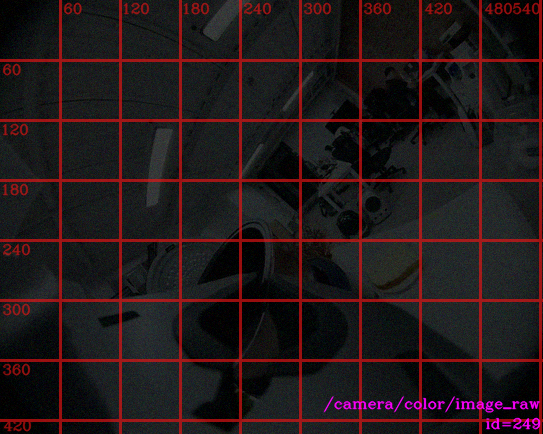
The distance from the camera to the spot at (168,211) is 2.65 meters.
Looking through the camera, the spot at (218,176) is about 3.50 meters away.
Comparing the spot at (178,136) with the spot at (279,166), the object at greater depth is the spot at (279,166).
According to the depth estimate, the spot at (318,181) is 2.31 meters from the camera.
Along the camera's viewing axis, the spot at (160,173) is 1.34 meters out.
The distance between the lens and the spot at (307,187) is 4.70 meters.
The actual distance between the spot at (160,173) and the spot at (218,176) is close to 2.24 meters.
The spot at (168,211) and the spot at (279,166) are 3.79 meters apart.
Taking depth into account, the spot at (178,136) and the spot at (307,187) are 4.14 meters apart.
